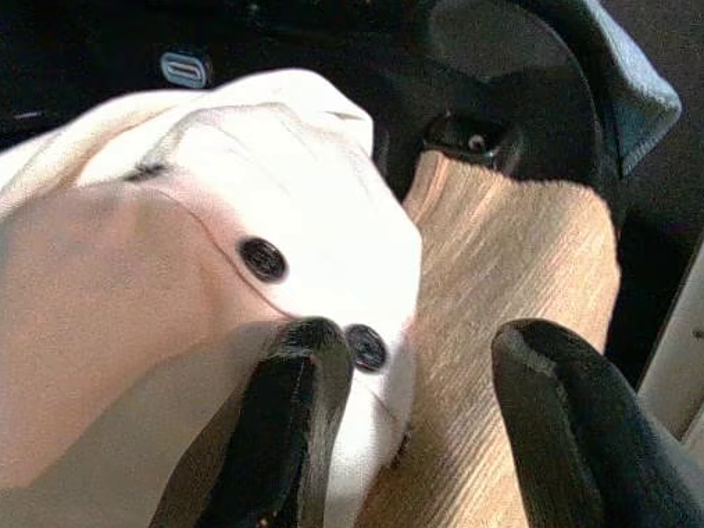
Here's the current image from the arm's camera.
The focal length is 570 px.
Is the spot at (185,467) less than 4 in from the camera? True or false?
true
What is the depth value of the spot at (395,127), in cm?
approx. 24.1 cm
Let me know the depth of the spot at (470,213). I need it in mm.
approx. 201 mm
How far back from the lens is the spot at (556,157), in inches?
approx. 8.0 in
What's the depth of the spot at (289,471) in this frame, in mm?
approx. 64 mm
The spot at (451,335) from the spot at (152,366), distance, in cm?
approx. 7.9 cm
